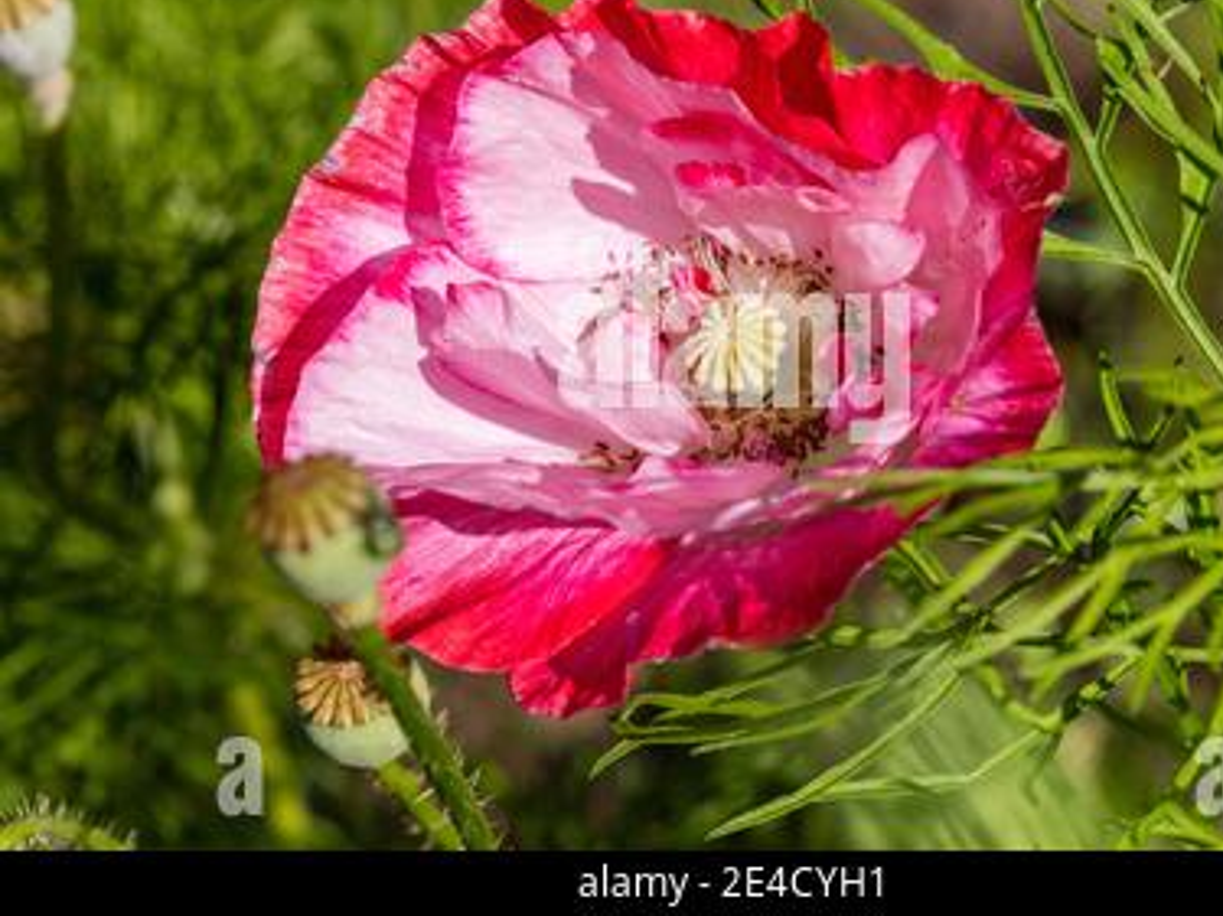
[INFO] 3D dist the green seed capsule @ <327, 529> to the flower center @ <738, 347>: 6 cm
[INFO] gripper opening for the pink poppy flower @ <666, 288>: 7 cm
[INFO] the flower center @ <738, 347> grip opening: 2 cm
